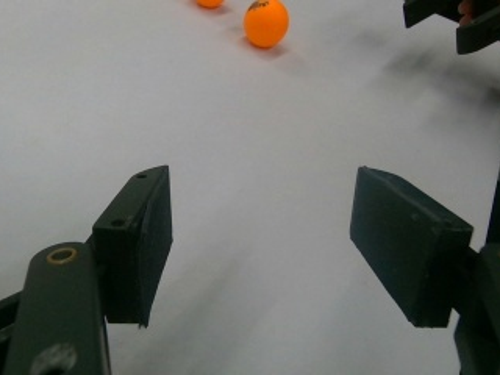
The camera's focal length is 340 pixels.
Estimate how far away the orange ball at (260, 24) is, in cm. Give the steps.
True size ≈ 3.8 cm
Endpoints: (244, 24), (288, 24)
Apparent size = 288 - 244 = 44 px
Depth = focal length × true size / apparent size = 340 × 3.8 / 44 = 29.4 cm
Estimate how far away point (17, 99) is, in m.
0.209
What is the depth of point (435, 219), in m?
0.072
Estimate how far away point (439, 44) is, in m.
0.396
